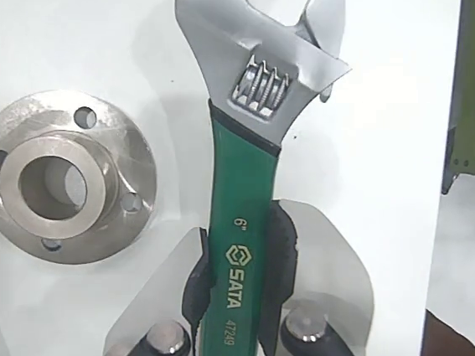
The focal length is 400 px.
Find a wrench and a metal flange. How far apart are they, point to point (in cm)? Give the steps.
Wrench: at (265, 70), depth: about 10.2 cm
Metal flange: at (71, 208), depth: about 12.8 cm
Gap in the image plane: about 6.9 cm
Depth gap = 12.8 - 10.2 = 2.6 cm
Distance = sqrt(gap in the image plane^2 + depth gap^2) = sqrt(6.9^2 + 2.6^2) = 7.4 cm
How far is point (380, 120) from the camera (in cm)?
14.4
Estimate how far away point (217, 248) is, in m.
0.121
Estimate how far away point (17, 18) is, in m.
0.123
